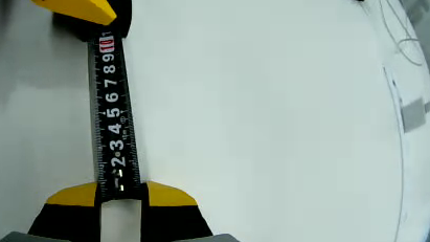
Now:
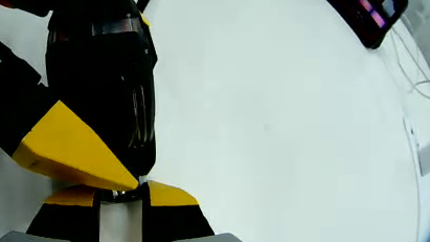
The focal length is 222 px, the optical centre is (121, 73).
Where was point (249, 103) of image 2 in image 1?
[221, 5]
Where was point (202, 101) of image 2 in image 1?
out of view
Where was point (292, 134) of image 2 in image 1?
[262, 36]
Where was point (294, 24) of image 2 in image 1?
out of view
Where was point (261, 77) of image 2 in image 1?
out of view
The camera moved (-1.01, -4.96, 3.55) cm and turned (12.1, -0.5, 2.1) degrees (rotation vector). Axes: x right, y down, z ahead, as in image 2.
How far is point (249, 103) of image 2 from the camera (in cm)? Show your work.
In image 1: (221, 5)
Lens distortion: too large to triangulate
Depth by eye ≈ 15.4 cm
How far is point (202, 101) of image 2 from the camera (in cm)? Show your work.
In image 1: out of view, so can't triangulate
Depth by eye ≈ 16.0 cm
